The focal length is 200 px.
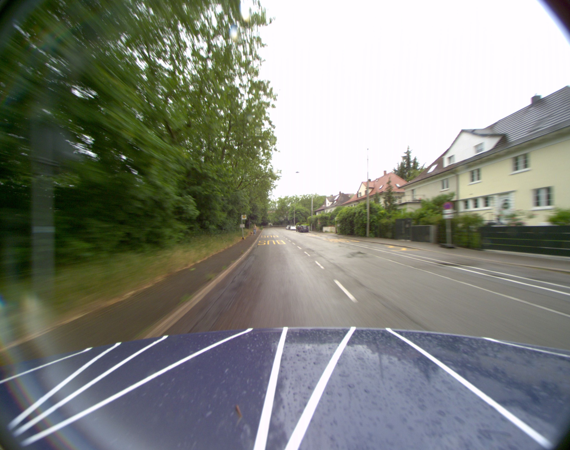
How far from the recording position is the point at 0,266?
4370mm

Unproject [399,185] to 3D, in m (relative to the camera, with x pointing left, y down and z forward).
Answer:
(-21.48, -7.92, 37.87)

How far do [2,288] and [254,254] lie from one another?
8303 millimetres

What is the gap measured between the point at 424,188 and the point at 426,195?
1.00 metres

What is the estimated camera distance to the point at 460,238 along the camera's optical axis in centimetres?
1156

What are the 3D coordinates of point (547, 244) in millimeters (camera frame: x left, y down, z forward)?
(-10123, 665, 7767)

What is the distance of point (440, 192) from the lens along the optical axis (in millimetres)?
23614

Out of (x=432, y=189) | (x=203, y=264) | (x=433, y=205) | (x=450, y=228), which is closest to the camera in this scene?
(x=203, y=264)

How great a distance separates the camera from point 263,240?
71.6ft

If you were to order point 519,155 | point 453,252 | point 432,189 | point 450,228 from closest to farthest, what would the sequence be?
1. point 453,252
2. point 450,228
3. point 519,155
4. point 432,189

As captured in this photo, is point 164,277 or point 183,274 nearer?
point 164,277

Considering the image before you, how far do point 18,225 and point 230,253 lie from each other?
7.40m

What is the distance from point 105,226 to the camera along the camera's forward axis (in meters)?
5.84

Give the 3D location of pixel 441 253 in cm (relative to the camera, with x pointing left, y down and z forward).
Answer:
(-836, 142, 1078)

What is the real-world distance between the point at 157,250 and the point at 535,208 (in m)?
24.4

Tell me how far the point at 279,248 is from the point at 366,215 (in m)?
12.0

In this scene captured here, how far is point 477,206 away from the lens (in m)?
20.8

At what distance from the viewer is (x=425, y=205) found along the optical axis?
22.1 metres

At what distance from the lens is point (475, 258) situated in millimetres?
9170

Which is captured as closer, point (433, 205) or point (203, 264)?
point (203, 264)

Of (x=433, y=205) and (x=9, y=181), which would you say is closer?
(x=9, y=181)

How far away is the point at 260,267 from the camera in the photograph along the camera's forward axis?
806cm

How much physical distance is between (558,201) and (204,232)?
24165 millimetres
